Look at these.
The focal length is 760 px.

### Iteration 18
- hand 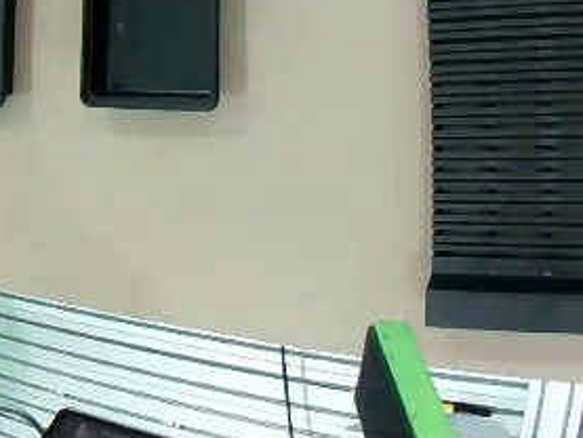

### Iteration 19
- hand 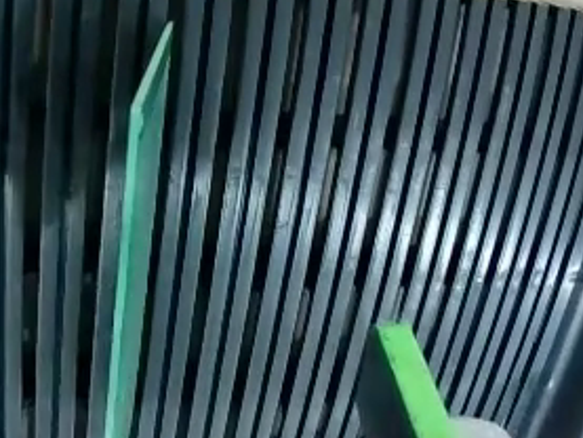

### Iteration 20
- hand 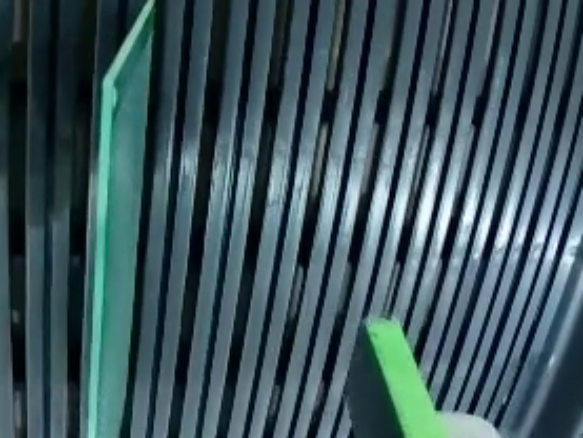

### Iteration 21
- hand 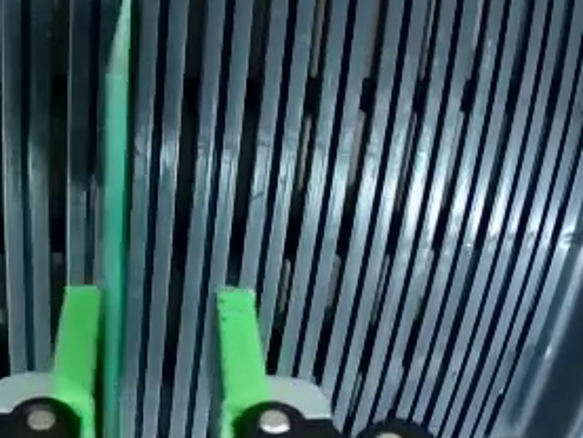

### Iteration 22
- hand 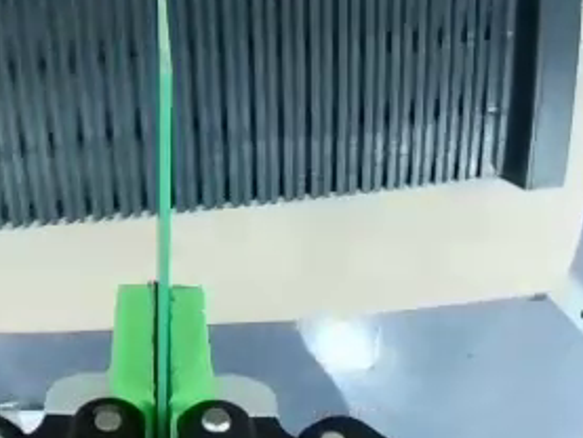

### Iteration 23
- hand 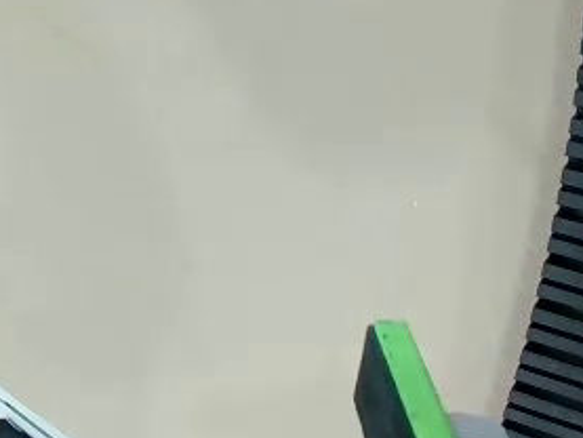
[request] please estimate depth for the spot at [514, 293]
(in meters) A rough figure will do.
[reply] 0.27
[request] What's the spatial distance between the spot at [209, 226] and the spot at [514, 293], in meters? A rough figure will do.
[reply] 0.14
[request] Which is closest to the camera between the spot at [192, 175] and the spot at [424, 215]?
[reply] spot at [424, 215]
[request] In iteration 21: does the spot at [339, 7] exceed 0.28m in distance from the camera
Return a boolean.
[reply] false
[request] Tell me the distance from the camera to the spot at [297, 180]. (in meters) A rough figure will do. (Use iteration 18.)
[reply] 0.63
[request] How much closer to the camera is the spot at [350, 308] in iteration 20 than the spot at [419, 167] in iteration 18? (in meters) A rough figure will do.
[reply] 0.37
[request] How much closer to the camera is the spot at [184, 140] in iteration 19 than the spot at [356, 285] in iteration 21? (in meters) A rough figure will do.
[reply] 0.04
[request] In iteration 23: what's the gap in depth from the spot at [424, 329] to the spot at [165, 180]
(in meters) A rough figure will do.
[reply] 0.05
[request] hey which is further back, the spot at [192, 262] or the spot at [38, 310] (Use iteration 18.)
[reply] spot at [38, 310]
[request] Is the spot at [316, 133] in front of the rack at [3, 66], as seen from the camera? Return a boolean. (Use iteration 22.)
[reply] false
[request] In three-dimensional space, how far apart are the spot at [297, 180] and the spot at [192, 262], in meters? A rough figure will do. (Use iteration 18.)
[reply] 0.13
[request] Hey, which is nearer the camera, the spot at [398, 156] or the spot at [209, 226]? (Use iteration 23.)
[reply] spot at [398, 156]
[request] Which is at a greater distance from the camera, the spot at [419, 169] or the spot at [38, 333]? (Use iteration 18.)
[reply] spot at [38, 333]
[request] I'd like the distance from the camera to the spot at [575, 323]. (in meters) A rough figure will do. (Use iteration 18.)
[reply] 0.52
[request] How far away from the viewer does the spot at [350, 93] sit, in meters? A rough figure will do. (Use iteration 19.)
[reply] 0.20
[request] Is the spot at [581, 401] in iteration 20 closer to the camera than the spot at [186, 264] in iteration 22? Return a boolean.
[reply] true
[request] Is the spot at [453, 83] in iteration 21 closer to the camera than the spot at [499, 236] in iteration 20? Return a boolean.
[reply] true
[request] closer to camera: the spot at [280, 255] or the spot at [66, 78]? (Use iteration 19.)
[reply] spot at [66, 78]
